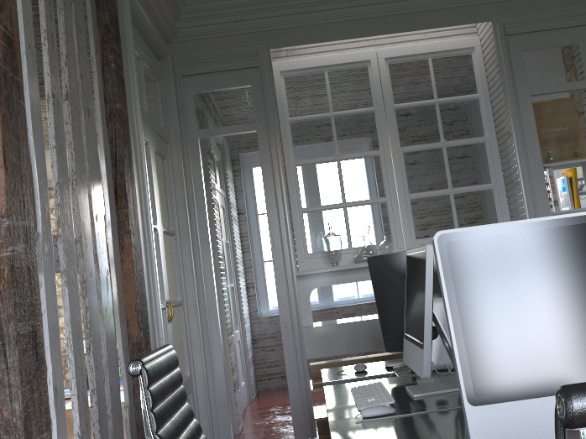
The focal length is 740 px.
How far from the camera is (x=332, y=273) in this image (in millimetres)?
4864

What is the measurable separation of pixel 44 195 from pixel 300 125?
120 inches

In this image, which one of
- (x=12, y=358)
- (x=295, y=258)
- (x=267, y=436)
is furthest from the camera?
(x=267, y=436)

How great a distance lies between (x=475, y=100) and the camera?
5103 millimetres

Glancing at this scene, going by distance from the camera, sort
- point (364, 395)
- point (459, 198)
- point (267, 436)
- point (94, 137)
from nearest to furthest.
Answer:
point (364, 395)
point (94, 137)
point (459, 198)
point (267, 436)

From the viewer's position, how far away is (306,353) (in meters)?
4.65

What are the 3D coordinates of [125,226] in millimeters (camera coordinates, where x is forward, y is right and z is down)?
(3103, -693, 26)

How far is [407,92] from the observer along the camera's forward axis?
512cm

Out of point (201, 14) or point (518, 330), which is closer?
point (518, 330)

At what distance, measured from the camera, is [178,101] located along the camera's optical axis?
476 centimetres

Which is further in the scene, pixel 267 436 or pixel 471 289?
pixel 267 436

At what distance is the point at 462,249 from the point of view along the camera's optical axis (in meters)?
1.43

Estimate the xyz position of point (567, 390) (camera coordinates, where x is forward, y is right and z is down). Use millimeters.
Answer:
(732, 269, 167)

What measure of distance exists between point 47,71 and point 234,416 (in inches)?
166

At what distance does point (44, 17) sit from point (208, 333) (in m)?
2.62

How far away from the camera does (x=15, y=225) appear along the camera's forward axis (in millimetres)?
1863

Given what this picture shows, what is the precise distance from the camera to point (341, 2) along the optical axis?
4.74 meters

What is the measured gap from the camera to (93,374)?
2524mm

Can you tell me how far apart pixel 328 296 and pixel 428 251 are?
6.25 metres

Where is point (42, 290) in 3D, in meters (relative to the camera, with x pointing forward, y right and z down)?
(2.15, -0.71, 0.20)

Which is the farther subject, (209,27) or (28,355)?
(209,27)

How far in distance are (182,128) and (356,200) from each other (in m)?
1.27

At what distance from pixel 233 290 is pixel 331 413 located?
205 inches
